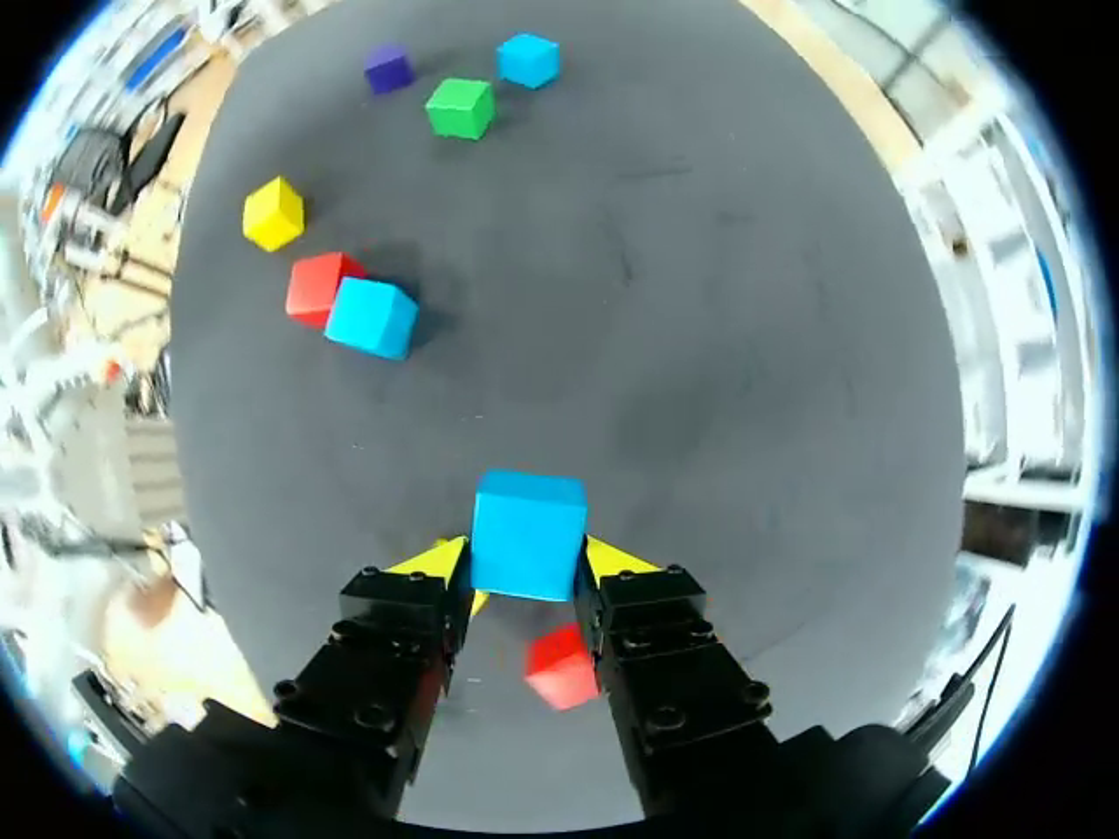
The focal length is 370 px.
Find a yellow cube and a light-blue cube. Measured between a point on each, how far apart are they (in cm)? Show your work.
Yellow cube: at (270, 222), depth ≈ 15.5 cm
Light-blue cube: at (530, 516), depth ≈ 9.4 cm
Offset across the image ≈ 20.7 cm
Depth offset = 15.5 − 9.4 = 6.1 cm
Straight-line distance = √(offset across the image² + depth offset²) = √(20.7² + 6.1²) = 21.6 cm
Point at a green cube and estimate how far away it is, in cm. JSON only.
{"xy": [460, 105], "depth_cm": 15.3}
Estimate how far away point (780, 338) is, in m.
0.171
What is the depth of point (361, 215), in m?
0.180
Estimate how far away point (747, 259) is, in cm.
17.3
